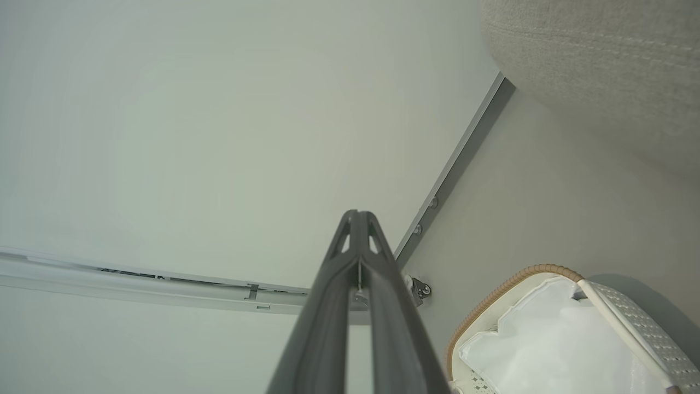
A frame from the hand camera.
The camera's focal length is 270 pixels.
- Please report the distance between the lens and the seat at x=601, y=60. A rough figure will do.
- roughly 172 mm
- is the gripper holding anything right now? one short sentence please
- no, the gripper's fingers are closed with nothing visible between them.
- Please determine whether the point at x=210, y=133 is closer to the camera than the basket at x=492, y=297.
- nope
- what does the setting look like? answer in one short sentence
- it looks like an indoor space with large plain pale surfaces and metal edging.
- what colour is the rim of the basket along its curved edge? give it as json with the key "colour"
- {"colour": "brown"}
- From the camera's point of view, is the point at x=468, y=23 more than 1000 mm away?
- nope
